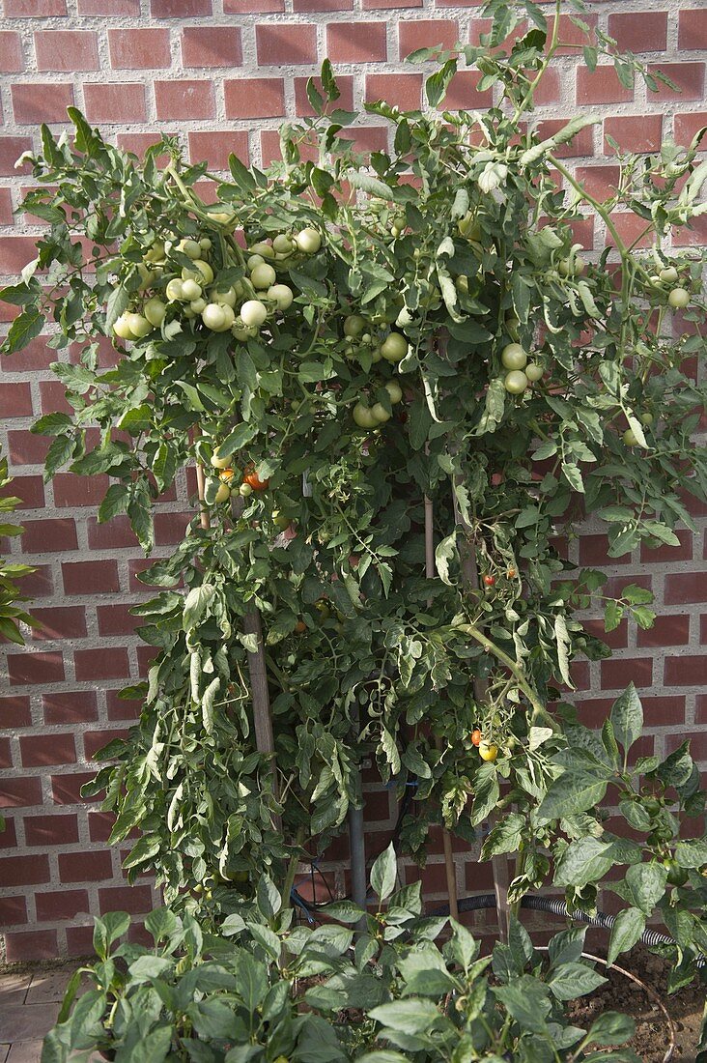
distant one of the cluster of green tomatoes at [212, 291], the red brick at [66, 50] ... the red brick
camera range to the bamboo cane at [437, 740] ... 2.56 metres
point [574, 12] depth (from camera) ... 2.58 metres
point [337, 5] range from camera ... 2.57 metres
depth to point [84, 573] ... 2.71 metres
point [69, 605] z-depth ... 2.72 metres
